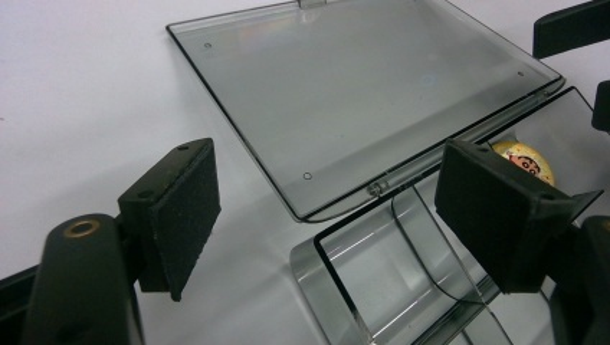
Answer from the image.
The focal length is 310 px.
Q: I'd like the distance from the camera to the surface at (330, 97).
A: approx. 7 in
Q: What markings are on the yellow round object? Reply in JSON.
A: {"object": "yellow round object", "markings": "dark and reddish printed marks"}
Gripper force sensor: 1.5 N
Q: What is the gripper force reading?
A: 1.5 N
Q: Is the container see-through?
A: Yes, the container is transparent.
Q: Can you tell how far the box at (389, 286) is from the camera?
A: approx. 6 in
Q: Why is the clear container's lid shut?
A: It isn't shut; the lid is open.
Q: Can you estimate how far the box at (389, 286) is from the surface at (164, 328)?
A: approx. 4 in
